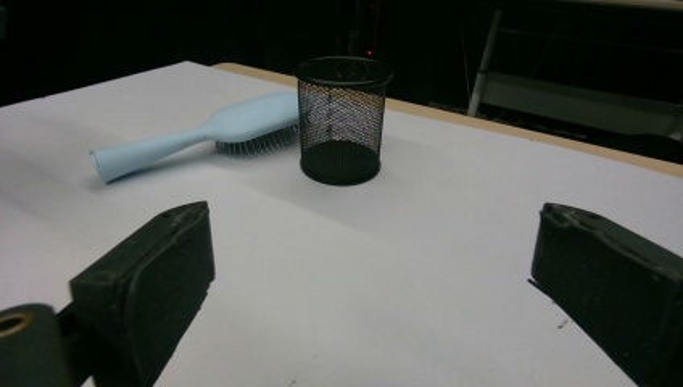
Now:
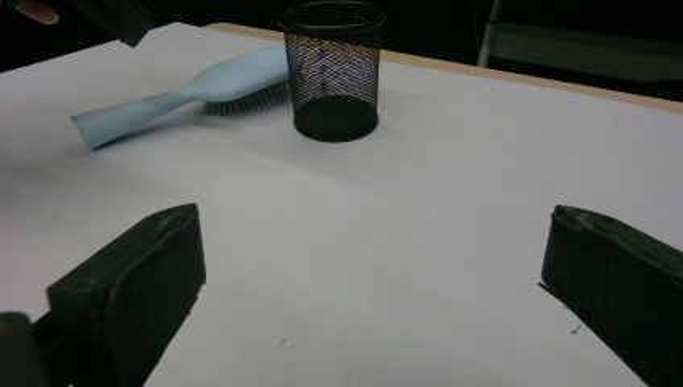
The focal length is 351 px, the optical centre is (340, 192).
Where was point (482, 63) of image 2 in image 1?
[472, 109]
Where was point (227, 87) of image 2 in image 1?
[239, 129]
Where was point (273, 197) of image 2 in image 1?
[280, 237]
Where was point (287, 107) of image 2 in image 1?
[295, 150]
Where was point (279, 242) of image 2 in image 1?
[287, 282]
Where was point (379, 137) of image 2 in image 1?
[381, 183]
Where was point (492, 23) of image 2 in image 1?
[482, 72]
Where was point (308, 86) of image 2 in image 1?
[315, 130]
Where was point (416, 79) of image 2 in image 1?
[415, 128]
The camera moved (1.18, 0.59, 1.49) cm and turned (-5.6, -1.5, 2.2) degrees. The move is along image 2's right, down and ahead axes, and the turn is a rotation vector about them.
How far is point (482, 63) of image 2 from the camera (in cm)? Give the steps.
In image 1: (472, 109)
Lens distortion: small
Without the rotation = (472, 109) rotated by (5.6, 1.5, -2.2) degrees = (483, 65)
Shift in y = 65 - 63 = 2 px, too small to triangulate
Depth by eye ≈ 155.5 cm
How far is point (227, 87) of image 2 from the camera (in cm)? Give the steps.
In image 1: (239, 129)
Lens distortion: small
Without the rotation = (239, 129) rotated by (5.6, 1.5, -2.2) degrees = (244, 97)
Shift in x = 244 - 227 = 17 px
Pixels from centre = 244 - 340 = -96 px
Depth = (focal length × move right - pixels from centre × move ahead) / shift = (351 × 1.18 - (-96) × 1.49) / 17 = (414.18 - (-143.04)) / 17 = 557.22 / 17 = 32.8 cm
